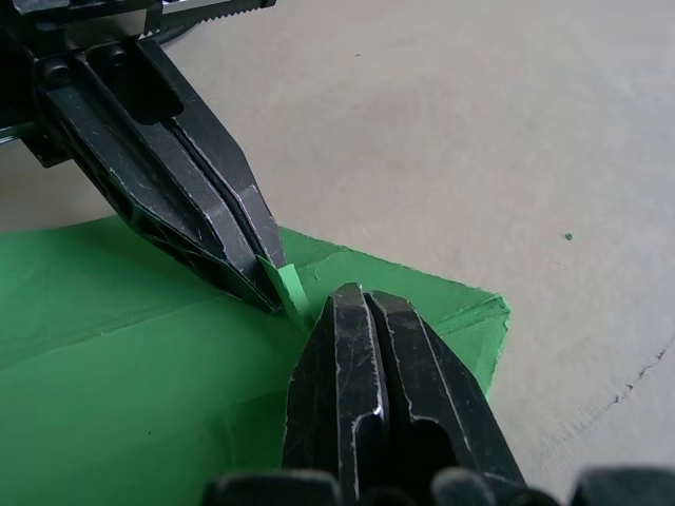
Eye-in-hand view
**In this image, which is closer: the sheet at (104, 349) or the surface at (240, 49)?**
sheet at (104, 349)

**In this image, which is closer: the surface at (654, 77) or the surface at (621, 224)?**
surface at (621, 224)

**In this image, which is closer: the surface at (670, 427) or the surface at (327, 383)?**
surface at (327, 383)

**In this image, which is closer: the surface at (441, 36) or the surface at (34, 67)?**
surface at (34, 67)

